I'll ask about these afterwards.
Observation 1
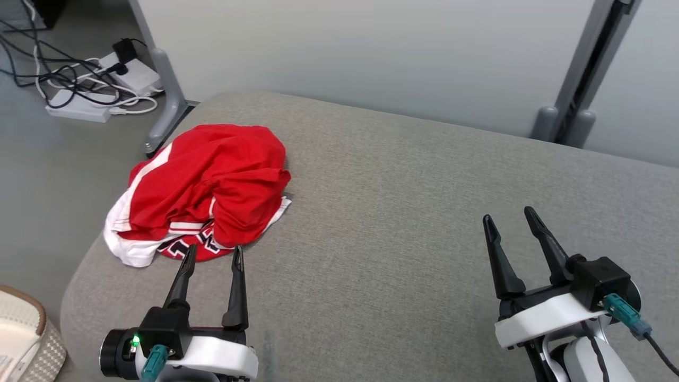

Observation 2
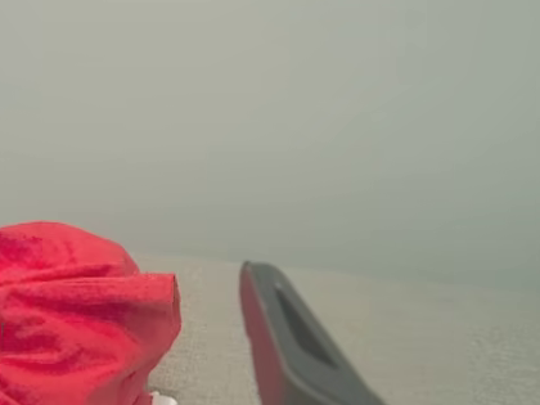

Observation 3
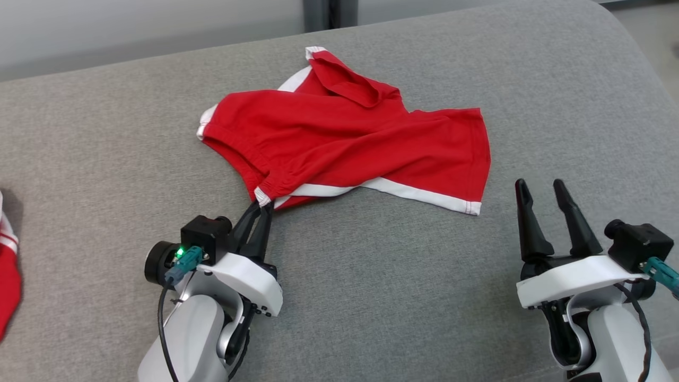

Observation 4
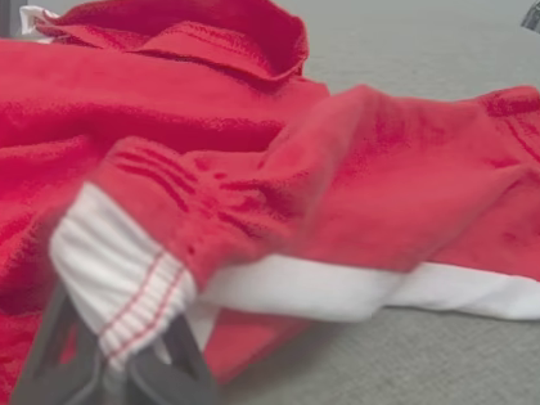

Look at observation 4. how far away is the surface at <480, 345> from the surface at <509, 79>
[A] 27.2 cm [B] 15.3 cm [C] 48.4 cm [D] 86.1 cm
A
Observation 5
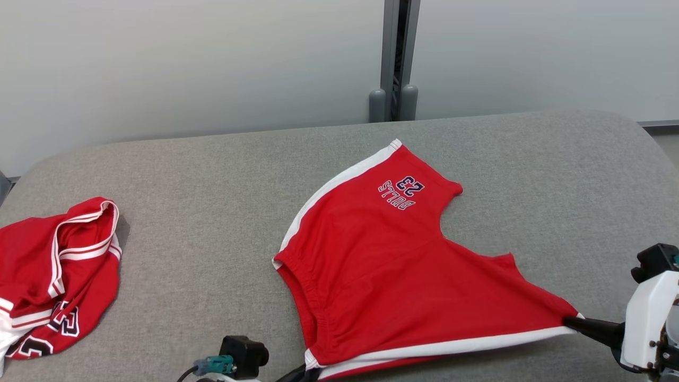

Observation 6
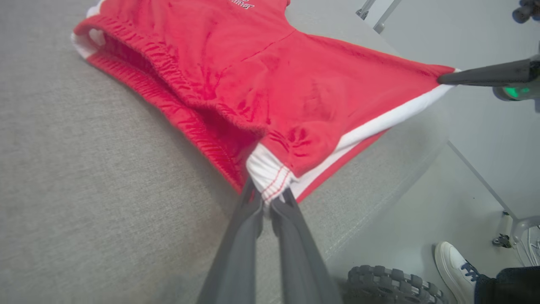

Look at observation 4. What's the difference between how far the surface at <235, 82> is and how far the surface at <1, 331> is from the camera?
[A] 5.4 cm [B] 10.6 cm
B
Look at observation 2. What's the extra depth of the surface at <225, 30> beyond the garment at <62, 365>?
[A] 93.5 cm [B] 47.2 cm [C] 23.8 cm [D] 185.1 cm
B
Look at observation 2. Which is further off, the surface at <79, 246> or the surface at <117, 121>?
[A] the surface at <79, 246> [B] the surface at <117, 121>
B
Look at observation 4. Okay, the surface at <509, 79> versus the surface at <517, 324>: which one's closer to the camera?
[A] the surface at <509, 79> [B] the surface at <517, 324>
B
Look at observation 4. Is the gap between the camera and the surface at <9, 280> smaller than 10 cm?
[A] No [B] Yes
A
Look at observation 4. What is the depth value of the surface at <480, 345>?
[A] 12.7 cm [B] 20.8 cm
B
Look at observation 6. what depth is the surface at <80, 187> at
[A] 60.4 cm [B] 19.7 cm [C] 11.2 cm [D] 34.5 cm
C
